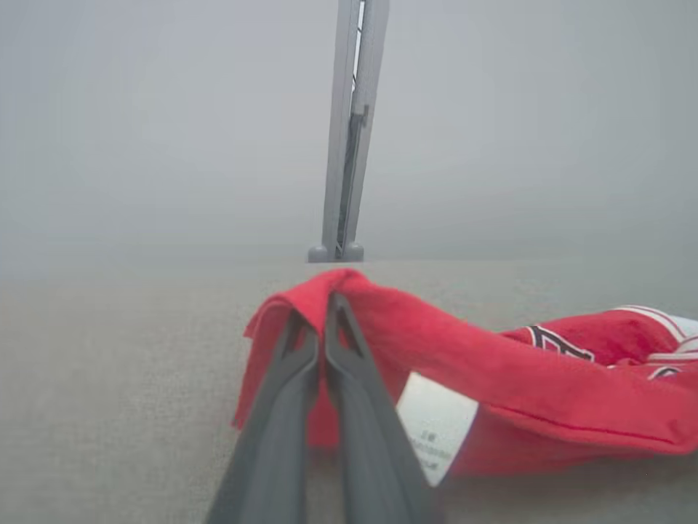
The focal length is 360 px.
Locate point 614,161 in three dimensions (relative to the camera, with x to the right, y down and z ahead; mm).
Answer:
(541, -204, 751)

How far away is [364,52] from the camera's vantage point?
56.4cm

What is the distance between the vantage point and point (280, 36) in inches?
20.52

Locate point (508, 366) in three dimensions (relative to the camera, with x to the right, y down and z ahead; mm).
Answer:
(57, 38, 130)

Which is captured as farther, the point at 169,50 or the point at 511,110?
the point at 511,110

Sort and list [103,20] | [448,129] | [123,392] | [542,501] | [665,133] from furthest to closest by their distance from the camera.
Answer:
[665,133] → [448,129] → [103,20] → [123,392] → [542,501]

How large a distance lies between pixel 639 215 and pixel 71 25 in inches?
44.43

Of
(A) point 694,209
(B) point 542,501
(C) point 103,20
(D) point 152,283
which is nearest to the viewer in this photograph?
(B) point 542,501

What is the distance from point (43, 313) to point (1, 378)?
8.4 cm

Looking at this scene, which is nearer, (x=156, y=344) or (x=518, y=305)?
(x=156, y=344)

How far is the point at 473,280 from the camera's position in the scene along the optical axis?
1.397 feet

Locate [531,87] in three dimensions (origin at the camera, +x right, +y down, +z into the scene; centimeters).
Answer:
(31.5, -30.2, 64.0)

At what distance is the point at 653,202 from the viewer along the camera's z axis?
0.82 metres

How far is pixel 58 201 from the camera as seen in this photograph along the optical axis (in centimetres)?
57.4

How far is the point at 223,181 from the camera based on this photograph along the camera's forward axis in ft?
2.02

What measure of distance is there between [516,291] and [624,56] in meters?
0.54

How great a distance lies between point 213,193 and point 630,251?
38.30 inches

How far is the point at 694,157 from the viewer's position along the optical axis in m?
0.78

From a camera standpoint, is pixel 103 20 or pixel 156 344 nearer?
pixel 156 344

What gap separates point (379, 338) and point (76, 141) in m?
0.64

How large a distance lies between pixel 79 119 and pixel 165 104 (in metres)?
0.13

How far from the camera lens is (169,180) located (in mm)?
595

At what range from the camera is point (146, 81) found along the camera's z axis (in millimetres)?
515
